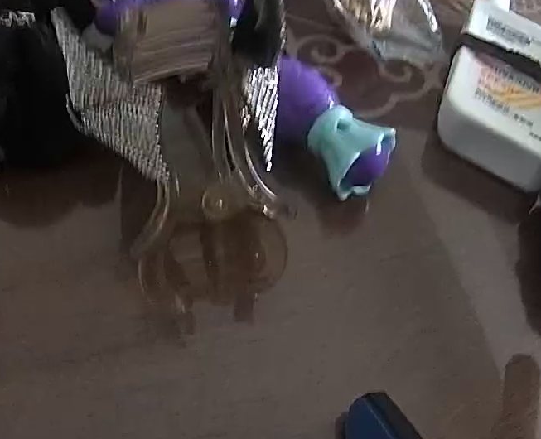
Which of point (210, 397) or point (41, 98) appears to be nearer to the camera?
point (210, 397)

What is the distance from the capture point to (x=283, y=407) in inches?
4.71

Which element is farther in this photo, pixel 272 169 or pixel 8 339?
pixel 272 169

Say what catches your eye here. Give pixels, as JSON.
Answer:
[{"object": "glittery bow", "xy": [114, 103]}]

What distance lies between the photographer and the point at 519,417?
0.12 metres

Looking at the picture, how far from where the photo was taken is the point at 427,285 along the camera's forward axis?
142mm

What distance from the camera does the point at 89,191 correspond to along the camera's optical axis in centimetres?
15.0

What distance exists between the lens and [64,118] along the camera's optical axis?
14.5cm

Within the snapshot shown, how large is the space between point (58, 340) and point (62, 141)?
6.4 cm

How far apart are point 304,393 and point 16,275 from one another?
0.09 meters

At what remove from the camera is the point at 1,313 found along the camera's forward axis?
0.412ft

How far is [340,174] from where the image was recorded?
14.3 cm

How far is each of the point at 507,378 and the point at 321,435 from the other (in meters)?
0.06

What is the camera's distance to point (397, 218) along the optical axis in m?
0.15

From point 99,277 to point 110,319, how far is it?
14 millimetres

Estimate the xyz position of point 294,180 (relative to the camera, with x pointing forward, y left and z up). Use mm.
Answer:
(158, -8, 12)

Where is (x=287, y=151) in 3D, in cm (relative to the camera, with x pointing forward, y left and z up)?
(16.4, -0.6, 2.2)

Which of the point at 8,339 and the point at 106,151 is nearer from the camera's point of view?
the point at 8,339
